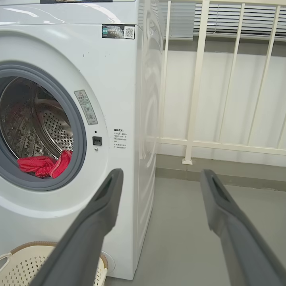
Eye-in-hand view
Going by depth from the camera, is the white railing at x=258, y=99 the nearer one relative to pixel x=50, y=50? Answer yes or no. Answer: no
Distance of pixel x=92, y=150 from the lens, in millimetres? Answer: 505 millimetres
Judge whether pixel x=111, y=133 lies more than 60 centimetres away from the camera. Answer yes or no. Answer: no
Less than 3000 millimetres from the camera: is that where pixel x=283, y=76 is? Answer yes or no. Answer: yes
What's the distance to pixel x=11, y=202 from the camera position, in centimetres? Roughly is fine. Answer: 61 centimetres
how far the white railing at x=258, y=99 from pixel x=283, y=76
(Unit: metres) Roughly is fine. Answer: 0.26 metres
